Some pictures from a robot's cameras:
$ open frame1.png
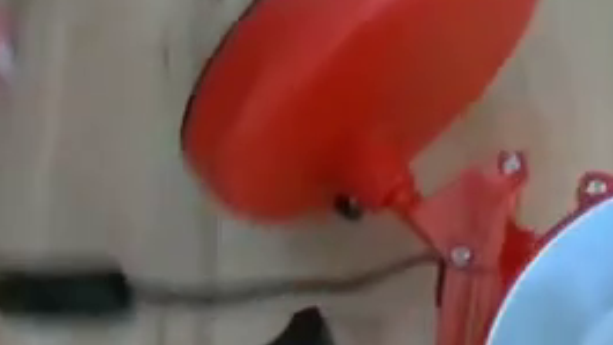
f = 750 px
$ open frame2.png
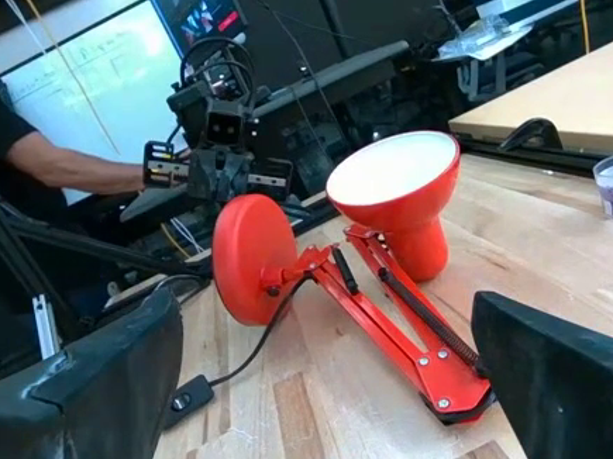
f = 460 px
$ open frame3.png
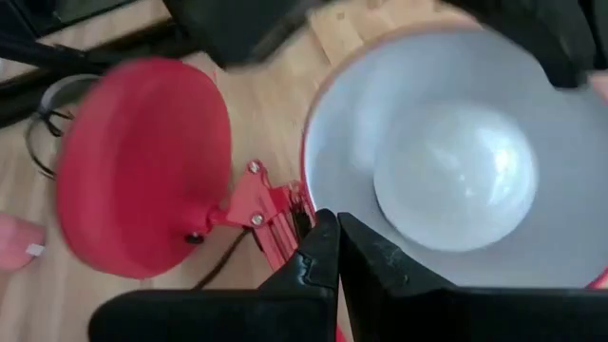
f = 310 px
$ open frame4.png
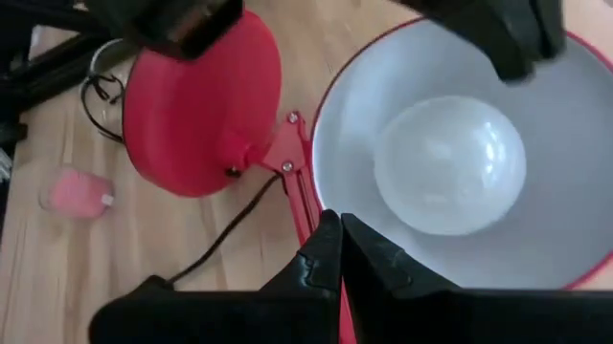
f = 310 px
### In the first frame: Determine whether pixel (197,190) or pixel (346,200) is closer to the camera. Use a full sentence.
Between pixel (197,190) and pixel (346,200), the one more in the foreground is pixel (346,200).

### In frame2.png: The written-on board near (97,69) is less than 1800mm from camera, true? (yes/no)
no

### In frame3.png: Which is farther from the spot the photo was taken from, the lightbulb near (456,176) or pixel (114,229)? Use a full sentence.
Looking at the lightbulb near (456,176) and pixel (114,229), the one further back is pixel (114,229).

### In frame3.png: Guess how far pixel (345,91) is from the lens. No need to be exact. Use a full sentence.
Pixel (345,91) lies at roughly 139mm from the camera.

